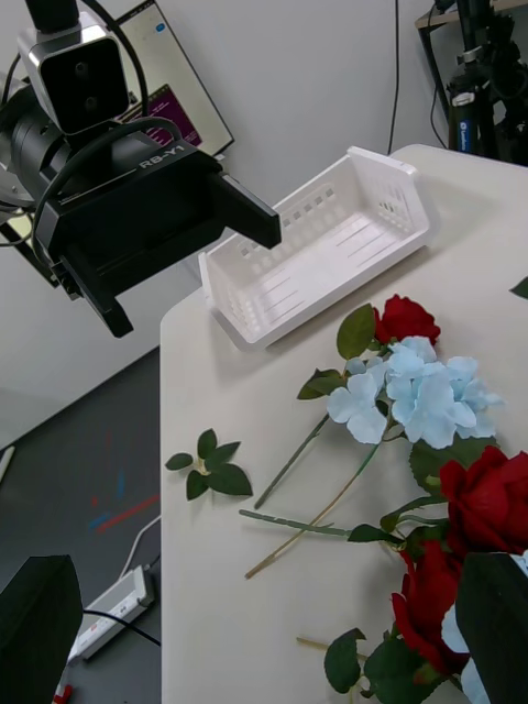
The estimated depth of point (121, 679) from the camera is 130.7 cm.
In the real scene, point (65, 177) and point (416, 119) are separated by 248.2 cm, point to point.
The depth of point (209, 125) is 205.3 cm.
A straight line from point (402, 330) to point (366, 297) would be 17.6 cm long.
